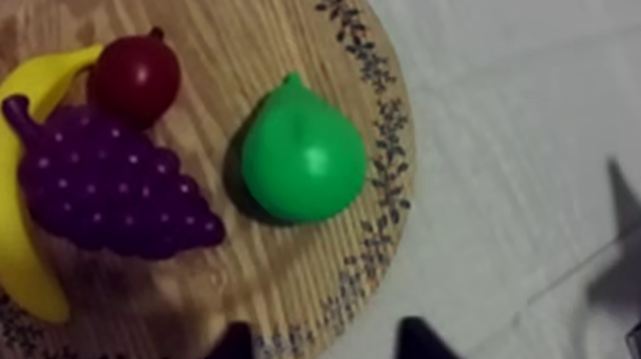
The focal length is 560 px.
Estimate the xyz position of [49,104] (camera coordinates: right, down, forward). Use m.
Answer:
(-0.151, -0.044, 0.284)

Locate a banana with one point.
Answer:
(2,202)

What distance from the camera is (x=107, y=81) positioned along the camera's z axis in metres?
0.279

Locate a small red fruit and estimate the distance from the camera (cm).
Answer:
[134,77], 27.9 cm

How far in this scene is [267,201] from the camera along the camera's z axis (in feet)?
0.970

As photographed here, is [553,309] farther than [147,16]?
Yes

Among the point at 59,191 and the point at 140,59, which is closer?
the point at 59,191

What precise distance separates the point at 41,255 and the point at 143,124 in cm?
9.0

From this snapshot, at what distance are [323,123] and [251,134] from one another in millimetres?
39

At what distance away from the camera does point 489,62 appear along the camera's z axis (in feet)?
1.385

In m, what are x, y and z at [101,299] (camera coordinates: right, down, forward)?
(-0.125, 0.067, 0.296)

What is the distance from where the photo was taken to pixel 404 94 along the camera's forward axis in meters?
0.372

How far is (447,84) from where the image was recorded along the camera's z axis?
404 mm

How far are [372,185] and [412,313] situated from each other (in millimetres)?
90

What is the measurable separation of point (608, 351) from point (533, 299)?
0.342ft

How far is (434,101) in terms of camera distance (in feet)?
1.302

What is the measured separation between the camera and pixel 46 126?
0.253 m

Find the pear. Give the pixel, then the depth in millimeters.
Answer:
(298, 156), 286 millimeters

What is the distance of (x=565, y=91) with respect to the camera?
448mm

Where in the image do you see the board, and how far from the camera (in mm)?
[198,30], 344 mm

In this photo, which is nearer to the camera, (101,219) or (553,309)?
(101,219)
